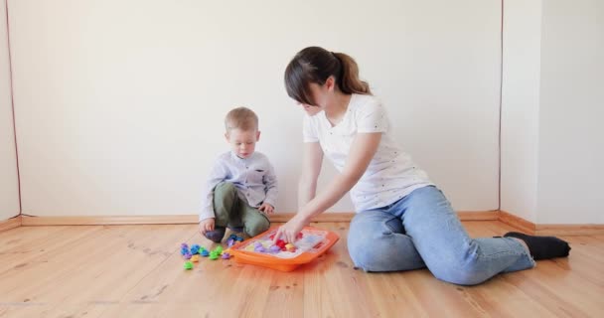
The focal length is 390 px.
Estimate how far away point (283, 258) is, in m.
1.119
